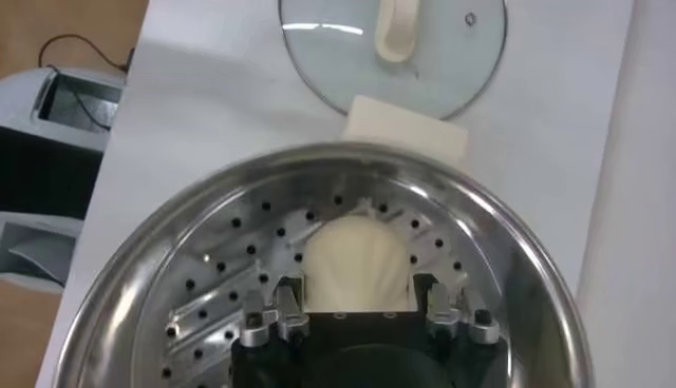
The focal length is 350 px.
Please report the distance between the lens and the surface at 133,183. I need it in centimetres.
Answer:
I'd say 39.1 centimetres.
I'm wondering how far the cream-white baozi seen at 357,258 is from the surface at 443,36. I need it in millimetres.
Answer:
Looks like 338 millimetres.
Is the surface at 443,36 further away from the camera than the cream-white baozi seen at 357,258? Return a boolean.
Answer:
true
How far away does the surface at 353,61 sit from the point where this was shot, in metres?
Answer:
The camera is 0.418 metres from the surface at 353,61.
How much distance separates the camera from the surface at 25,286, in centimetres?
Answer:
It's 86.6 centimetres away.
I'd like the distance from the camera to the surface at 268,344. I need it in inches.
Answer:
Around 5.7 inches.
